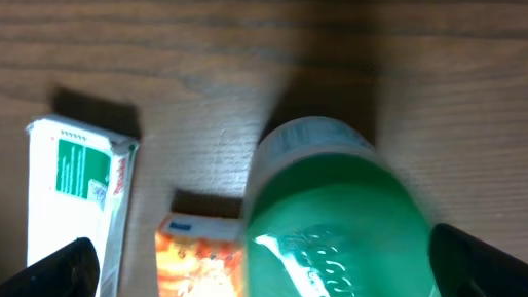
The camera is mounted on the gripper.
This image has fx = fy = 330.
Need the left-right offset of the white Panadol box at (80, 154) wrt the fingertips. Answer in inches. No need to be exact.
left by 4 inches
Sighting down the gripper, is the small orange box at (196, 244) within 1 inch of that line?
no
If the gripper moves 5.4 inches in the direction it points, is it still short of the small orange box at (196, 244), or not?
no
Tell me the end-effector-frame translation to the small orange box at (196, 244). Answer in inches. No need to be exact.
left by 1 inch, down by 2 inches and forward by 3 inches
